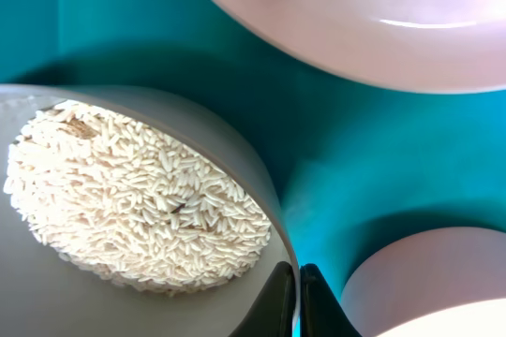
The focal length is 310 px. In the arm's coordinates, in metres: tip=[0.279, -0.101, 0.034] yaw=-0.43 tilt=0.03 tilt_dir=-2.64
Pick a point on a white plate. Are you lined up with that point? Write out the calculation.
White plate: at (422, 46)
Spot straight below the gripper: (297, 205)
Error right in the image: about 0.036 m
Error up in the image: about 0.065 m
Image right, in the arm's axes = (cos(yaw), sin(yaw)) = (cos(-0.43), sin(-0.43)) = (0.909, -0.417)
Image up, in the arm's axes = (-sin(yaw), cos(yaw)) = (0.417, 0.909)
Move = error right * image right + error up * image up = 0.036 * (0.909, -0.417) + 0.065 * (0.417, 0.909) = (0.060, 0.044) m
Goal = tip + move = (0.279, -0.101) + (0.060, 0.044) = (0.339, -0.057) m
Distance to move = sqrt(0.060^2 + 0.044^2) = 0.074 m
Lined up (within 0.02 m)? 0.074 >= 0.02, so no
